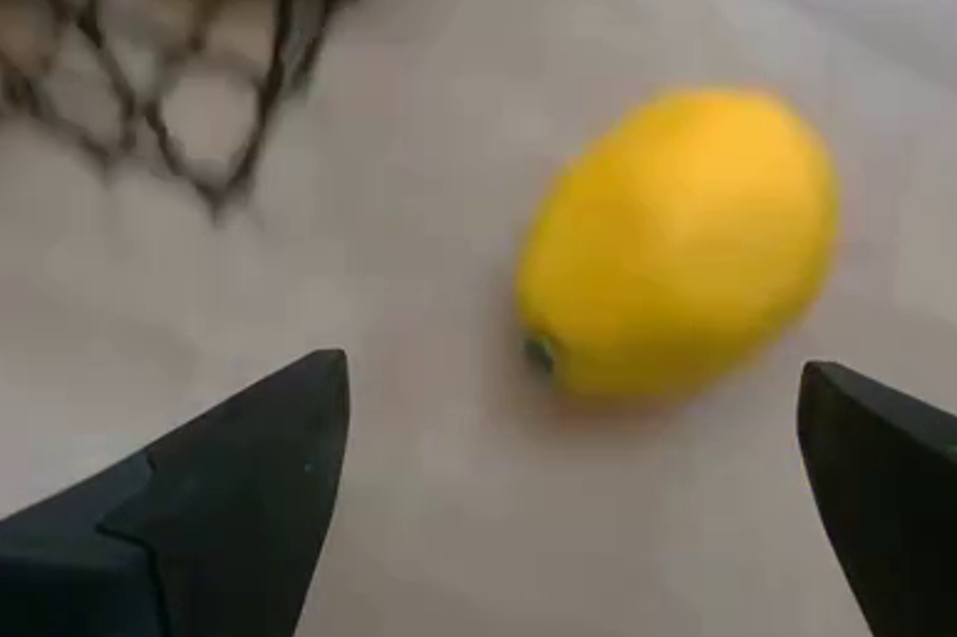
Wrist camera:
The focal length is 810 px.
Measure longest side of the yellow lemon seen at <683, 234>. Report lengths in cm. Return JSON.
=> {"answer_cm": 6.3}
How wide is the yellow lemon seen at <683, 234> where the fingers would close on it, in cm? Return JSON.
=> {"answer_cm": 4.3}
